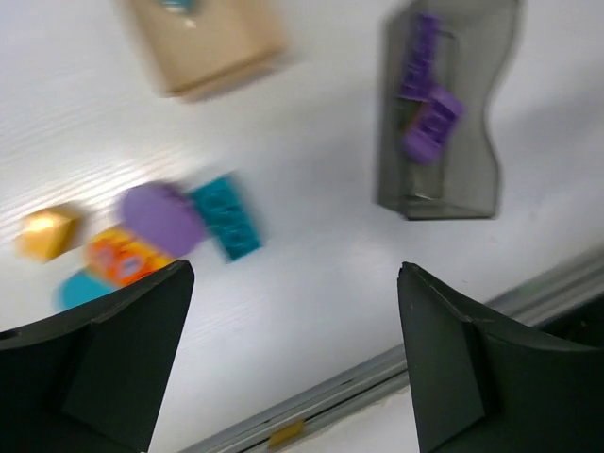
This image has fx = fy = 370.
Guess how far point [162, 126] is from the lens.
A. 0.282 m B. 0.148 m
A
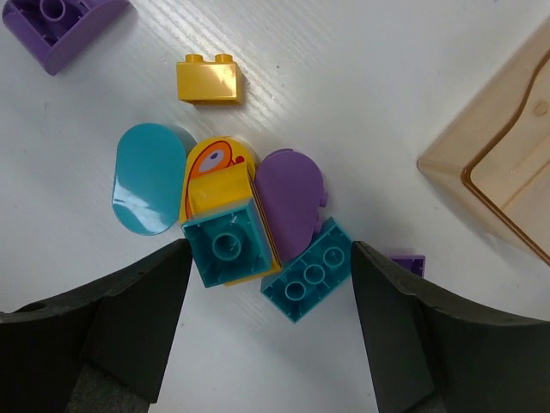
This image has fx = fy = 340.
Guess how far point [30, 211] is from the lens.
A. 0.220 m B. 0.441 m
A
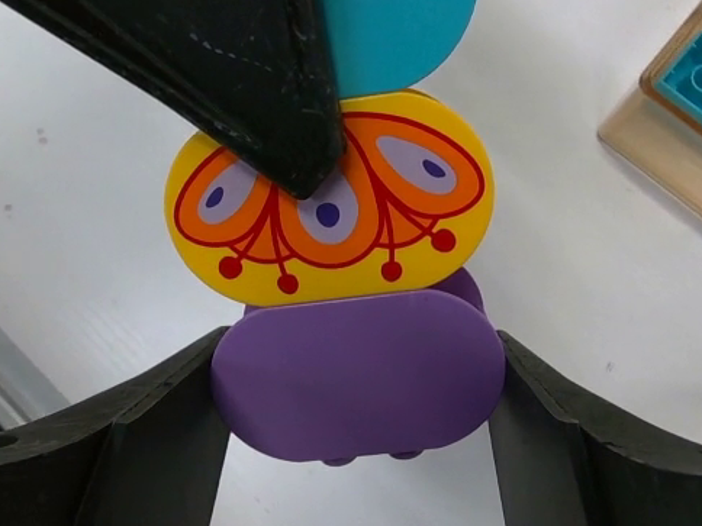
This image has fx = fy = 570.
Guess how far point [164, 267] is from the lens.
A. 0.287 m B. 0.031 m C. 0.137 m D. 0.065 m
A
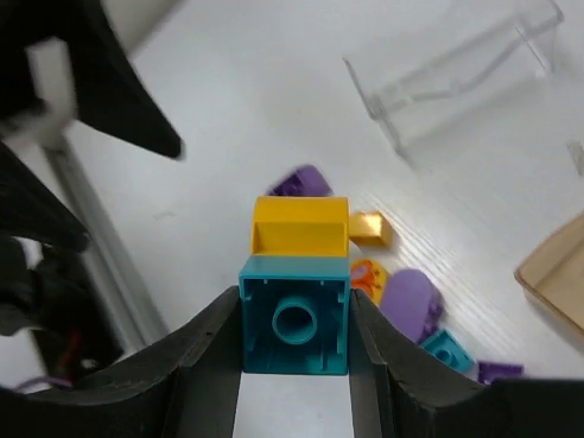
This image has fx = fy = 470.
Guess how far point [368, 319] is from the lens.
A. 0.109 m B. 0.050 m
A
